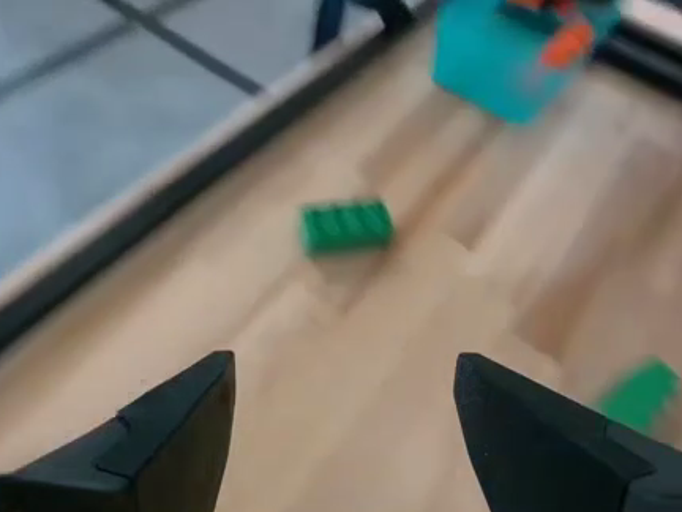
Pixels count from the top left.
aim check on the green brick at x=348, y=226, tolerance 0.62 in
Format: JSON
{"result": false}

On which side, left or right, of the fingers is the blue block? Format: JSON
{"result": "right"}

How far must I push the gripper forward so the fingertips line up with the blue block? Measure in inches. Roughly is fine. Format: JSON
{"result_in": 16}

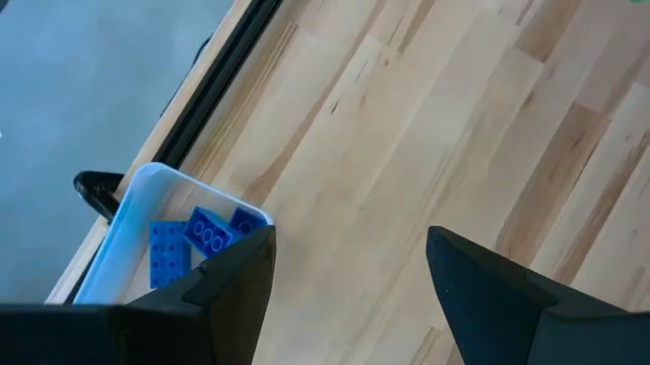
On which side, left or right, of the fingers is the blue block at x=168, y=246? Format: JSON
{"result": "left"}

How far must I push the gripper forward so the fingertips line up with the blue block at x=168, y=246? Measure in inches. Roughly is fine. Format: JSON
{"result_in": 7}

